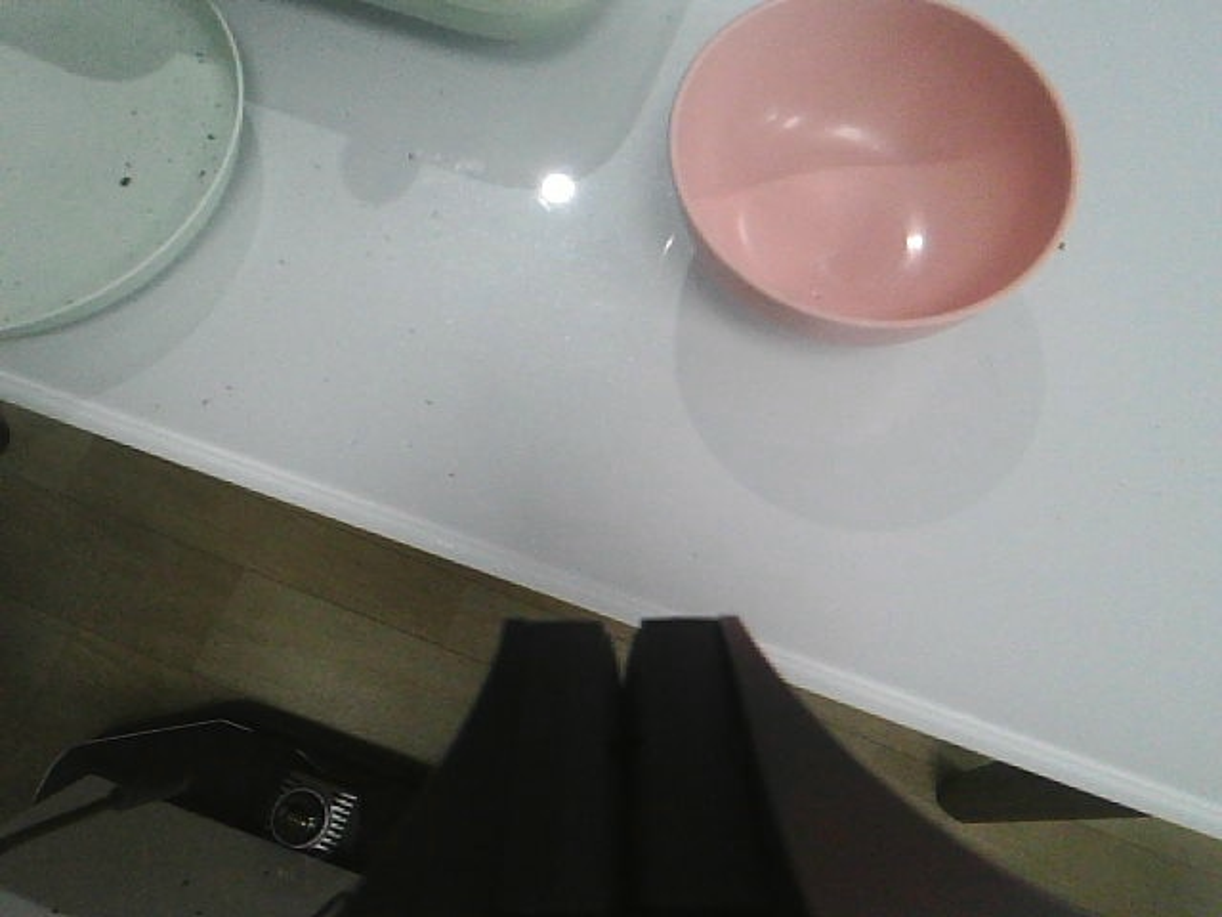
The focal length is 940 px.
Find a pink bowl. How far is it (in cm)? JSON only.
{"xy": [871, 151], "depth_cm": 36.8}
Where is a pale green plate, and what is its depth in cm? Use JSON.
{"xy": [121, 90], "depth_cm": 38.3}
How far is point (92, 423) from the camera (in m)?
0.345
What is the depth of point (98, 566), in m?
1.138
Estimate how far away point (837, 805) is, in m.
0.075
